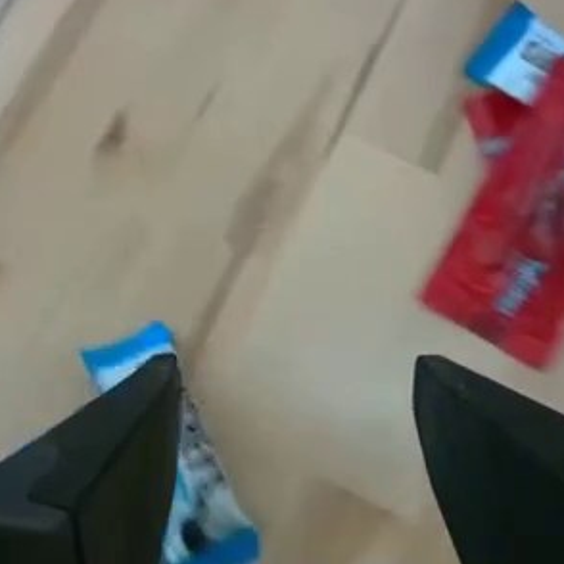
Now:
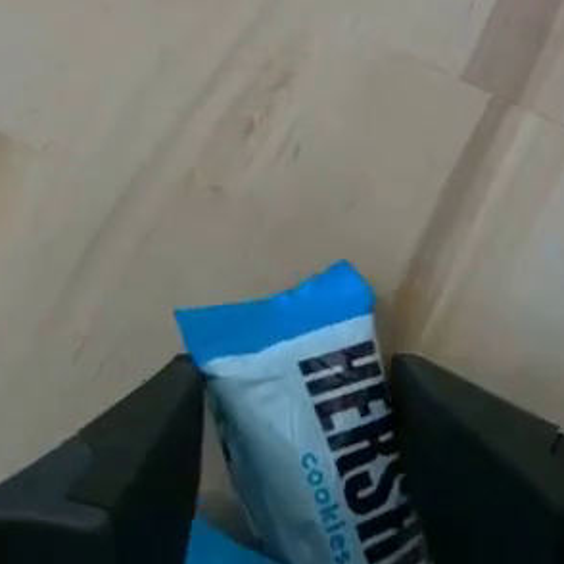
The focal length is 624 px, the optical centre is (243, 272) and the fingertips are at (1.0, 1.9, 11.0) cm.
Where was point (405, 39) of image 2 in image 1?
[198, 221]
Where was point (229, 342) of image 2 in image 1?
[110, 358]
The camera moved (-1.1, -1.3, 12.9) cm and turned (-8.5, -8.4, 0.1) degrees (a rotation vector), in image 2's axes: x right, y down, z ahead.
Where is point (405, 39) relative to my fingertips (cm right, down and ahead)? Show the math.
Match in image 1: (198, 221)
Lens distortion: small
Without the rotation = (198, 221) rotated by (8.5, 8.4, -0.1) degrees = (290, 126)
Disparity in x = 290 − 405 = -115 px
Pixels from centre = 290 − 243 = 47 px
Depth = (focal length × move right − pixels from centre × move ahead) ÷ disparity = (624 × (-1.1) − 47 × 12.9) ÷ (-115) = (-686.4 − 606.3) ÷ (-115) = -1292.7 ÷ (-115) = 11.2 cm
Right of the camera = (x − centre x) × depth ÷ focal length = (405 − 243) × 11.2 ÷ 624 = 2.9 cm
Down from the camera = (y − centre y) × depth ÷ focal length = (39 − 272) × 11.2 ÷ 624 = -4.2 cm
Offset = (right, down, depth) − fingertips = (2.9, -4.2, 11.2) − (1.0, 1.9, 11.0) = (1.9, -6.1, 0.2) cm
If I closed now, would that point be between the fingertips? no
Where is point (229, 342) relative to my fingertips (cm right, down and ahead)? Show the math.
Match in image 1: (110, 358)
Lens distortion: small
Without the rotation = (110, 358) rotated by (8.5, 8.4, -0.1) degrees = (204, 264)
Disparity in y = 264 − 342 = -78 px
Pixels from centre = 264 − 272 = -8 px
Depth = (focal length × move down − pixels from centre × move ahead) ÷ disparity = (624 × (-1.3) − (-8) × 12.9) ÷ (-78) = (-811.2 − (-103.2)) ÷ (-78) = -708 ÷ (-78) = 9.1 cm
Right of the camera = (x − centre x) × depth ÷ focal length = (229 − 243) × 9.1 ÷ 624 = -0.2 cm
Down from the camera = (y − centre y) × depth ÷ focal length = (342 − 272) × 9.1 ÷ 624 = 1.0 cm
Offset = (right, down, depth) − fingertips = (-0.2, 1.0, 9.1) − (1.0, 1.9, 11.0) = (-1.2, -0.9, -1.9) cm
If I closed now, would that point be between the fingertips? maybe
